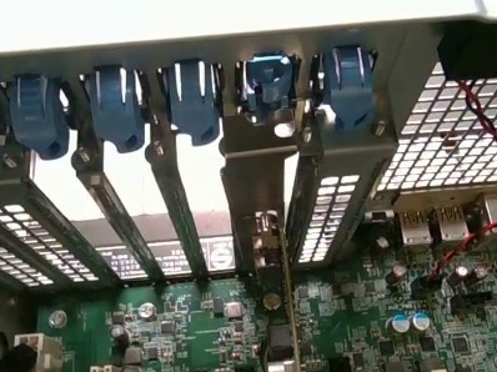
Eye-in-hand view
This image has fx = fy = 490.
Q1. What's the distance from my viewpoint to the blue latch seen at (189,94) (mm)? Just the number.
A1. 123

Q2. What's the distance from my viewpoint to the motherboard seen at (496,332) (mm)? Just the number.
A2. 222

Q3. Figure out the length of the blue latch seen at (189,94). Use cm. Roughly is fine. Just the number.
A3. 2

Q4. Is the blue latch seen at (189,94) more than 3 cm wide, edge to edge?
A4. No.

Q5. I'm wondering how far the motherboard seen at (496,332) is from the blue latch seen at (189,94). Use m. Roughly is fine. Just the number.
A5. 0.18

